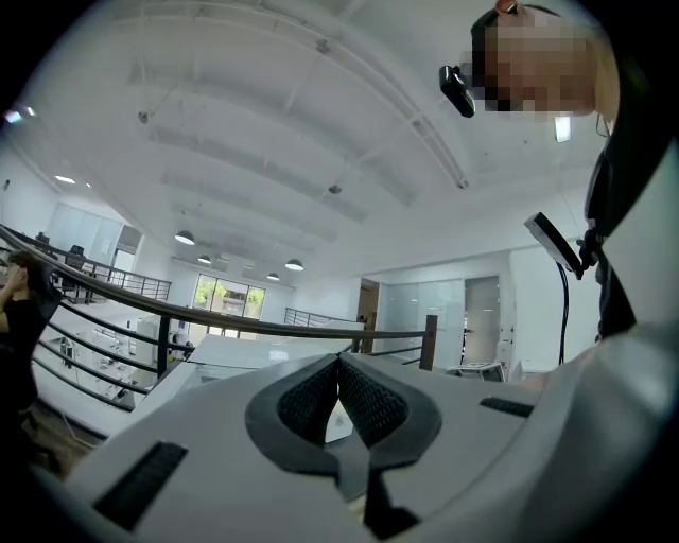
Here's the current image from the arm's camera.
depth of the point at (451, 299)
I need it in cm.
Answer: Estimated at 388.5 cm.
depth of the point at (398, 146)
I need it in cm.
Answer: Estimated at 214.3 cm.
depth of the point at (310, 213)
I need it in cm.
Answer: Estimated at 444.8 cm.
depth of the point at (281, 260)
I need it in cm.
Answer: Estimated at 704.0 cm.
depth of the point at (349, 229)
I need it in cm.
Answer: Estimated at 486.7 cm.
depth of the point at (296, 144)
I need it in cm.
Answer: Estimated at 240.9 cm.
